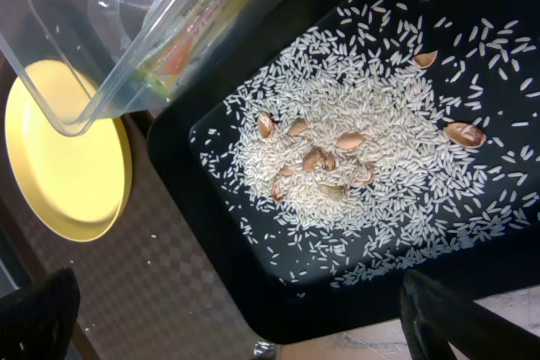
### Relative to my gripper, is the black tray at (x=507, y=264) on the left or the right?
The answer is right.

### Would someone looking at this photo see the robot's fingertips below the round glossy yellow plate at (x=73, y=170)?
Yes.

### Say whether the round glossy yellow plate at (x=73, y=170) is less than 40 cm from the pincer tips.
Yes

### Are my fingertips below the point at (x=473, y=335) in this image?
No.

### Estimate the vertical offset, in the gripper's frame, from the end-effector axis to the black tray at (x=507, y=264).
For the arm to point straight at the black tray at (x=507, y=264), its up/down shift in the tool frame is 0.044 m down.

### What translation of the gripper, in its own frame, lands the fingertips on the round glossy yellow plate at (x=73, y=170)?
Go 0.176 m left, 0.067 m down and 0.250 m forward.

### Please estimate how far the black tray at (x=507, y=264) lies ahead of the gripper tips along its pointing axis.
0.069 m forward.

